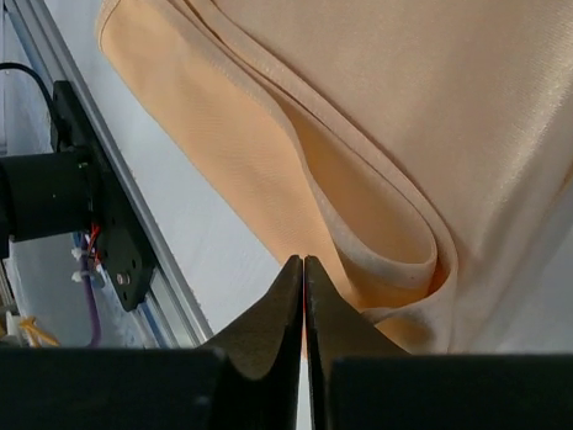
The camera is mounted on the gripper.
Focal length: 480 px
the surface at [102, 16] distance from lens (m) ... 0.265
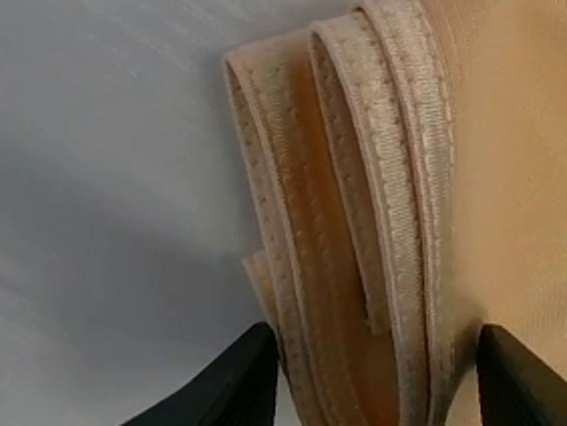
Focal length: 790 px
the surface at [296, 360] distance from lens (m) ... 0.140
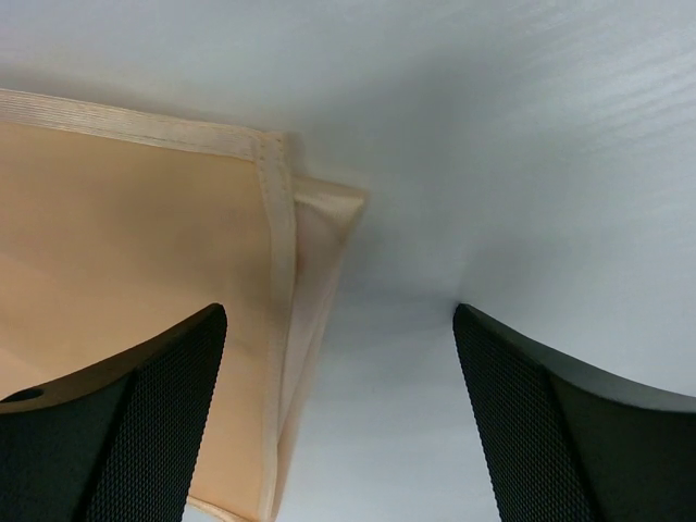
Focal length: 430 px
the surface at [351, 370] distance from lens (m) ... 0.174
